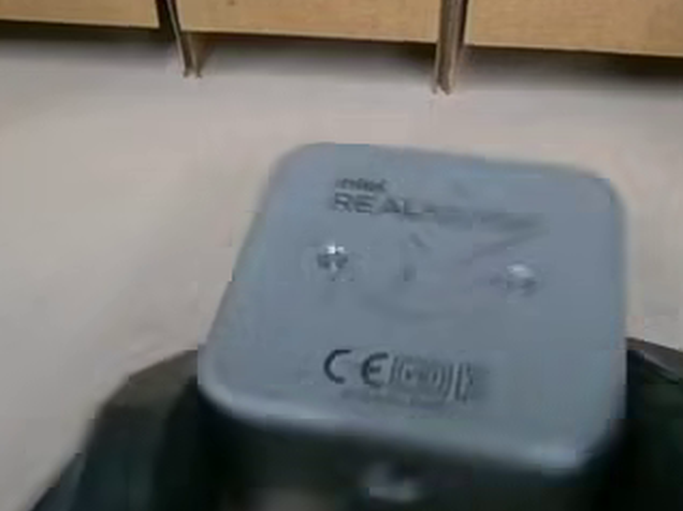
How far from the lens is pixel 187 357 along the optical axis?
0.094 m

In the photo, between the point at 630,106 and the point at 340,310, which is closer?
the point at 340,310

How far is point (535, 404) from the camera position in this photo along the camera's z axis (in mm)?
77

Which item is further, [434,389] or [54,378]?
[54,378]

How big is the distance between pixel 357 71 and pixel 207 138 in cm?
3.1

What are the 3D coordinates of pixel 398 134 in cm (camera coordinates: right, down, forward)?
(0.9, -2.0, 14.4)

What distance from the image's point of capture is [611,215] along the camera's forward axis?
96 millimetres

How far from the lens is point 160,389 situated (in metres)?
0.083

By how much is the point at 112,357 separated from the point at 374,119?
6.4cm

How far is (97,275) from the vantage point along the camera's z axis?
12.0 cm

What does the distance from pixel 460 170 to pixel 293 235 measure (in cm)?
2.2

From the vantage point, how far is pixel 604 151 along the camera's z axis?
0.138 metres

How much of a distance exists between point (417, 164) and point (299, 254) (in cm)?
2.0

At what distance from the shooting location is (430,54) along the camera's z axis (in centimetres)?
15.9

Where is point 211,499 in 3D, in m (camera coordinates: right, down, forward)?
(-0.013, 0.025, 0.085)

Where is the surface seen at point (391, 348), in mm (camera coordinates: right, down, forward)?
(5, 9, 82)

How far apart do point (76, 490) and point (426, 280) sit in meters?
0.040

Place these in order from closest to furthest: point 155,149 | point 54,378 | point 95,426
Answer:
1. point 95,426
2. point 54,378
3. point 155,149

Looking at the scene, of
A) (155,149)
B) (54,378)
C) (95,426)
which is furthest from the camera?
(155,149)

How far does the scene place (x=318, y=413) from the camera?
0.078 meters

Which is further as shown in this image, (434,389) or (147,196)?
(147,196)

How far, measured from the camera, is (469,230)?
0.306 ft

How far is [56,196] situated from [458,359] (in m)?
0.080
